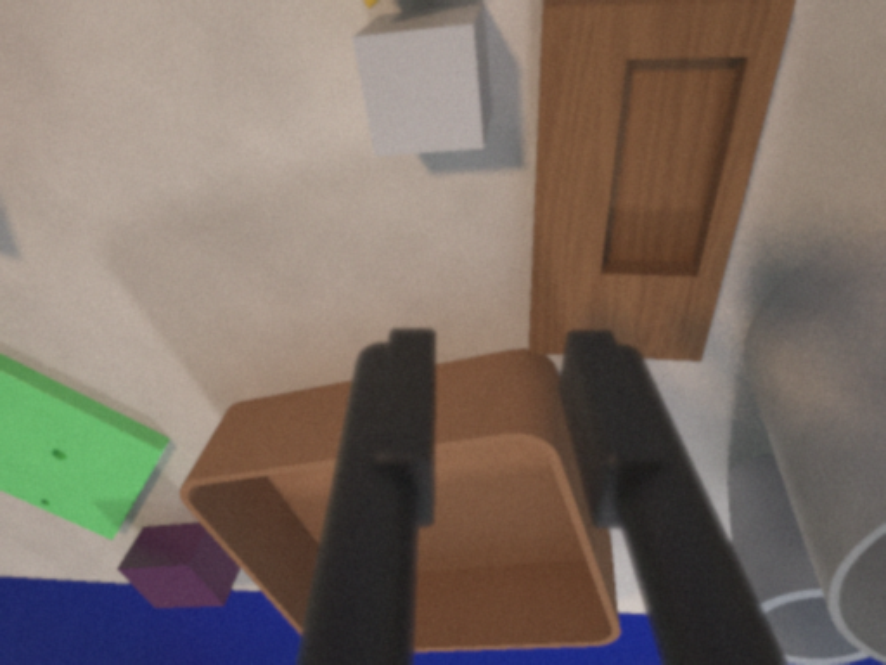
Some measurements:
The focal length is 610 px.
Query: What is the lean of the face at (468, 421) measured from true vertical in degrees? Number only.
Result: 0
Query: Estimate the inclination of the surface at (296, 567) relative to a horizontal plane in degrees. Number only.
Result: 90
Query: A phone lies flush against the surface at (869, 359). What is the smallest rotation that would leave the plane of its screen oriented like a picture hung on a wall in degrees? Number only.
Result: 2
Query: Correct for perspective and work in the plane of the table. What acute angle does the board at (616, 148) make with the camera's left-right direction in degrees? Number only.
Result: 87
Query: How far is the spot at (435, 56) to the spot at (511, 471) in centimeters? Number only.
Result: 20
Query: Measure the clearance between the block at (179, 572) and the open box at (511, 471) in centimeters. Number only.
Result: 6
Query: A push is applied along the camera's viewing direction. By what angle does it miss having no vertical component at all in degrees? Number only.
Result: 52
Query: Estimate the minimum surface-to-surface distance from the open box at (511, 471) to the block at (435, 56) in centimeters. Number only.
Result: 10
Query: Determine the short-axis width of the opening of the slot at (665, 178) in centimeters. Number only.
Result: 3
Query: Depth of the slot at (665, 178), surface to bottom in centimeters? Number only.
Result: 1
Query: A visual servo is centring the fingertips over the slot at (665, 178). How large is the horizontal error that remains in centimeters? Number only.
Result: 5
